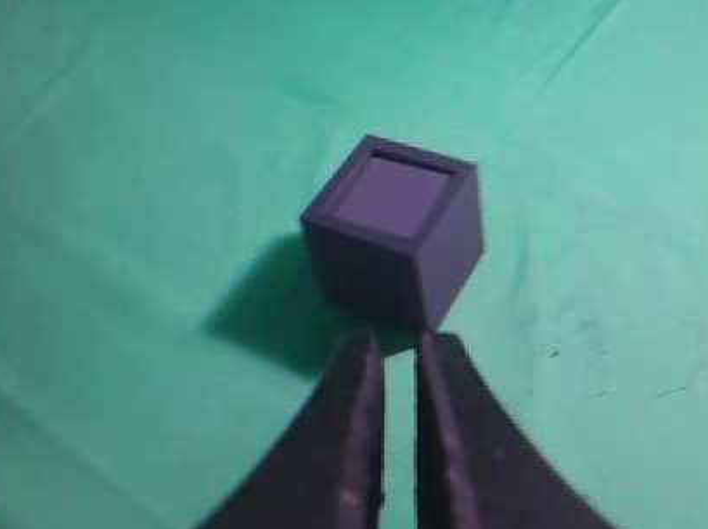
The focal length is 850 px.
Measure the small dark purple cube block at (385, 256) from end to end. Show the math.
Physical size ≈ 11.1 cm
Endpoints: (368, 319), (416, 149)
Size in pixels = √((416 - 368)² + (319 - 149)²) = 177 px
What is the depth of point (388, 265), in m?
0.483
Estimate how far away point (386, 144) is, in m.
0.533
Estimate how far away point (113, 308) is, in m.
0.569
